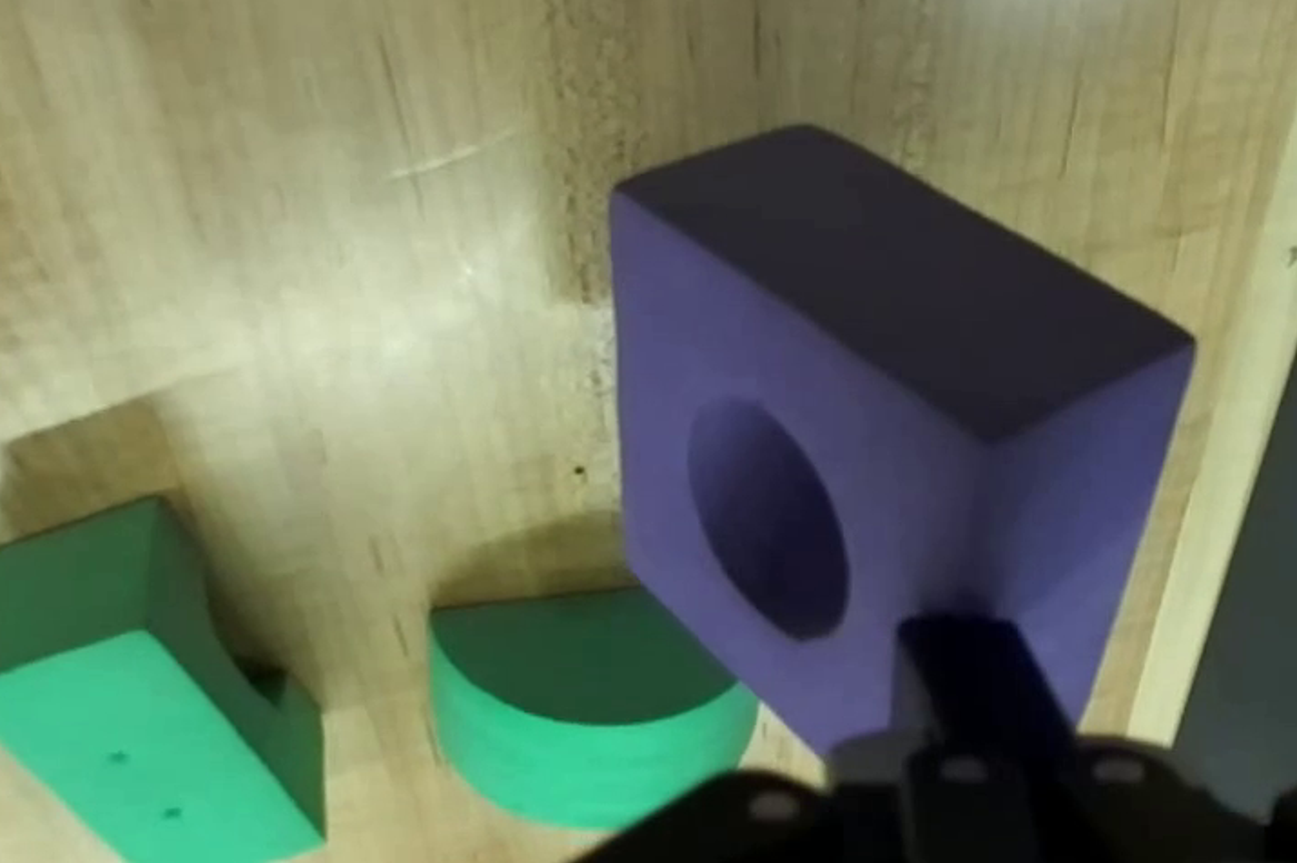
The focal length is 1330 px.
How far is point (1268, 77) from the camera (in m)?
0.267
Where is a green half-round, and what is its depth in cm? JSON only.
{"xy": [583, 766], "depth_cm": 28.4}
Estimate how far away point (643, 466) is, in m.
0.221
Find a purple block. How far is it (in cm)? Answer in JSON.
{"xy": [904, 459], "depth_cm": 15.8}
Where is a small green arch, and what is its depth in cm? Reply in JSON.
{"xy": [127, 766], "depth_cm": 25.5}
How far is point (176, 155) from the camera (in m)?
0.219
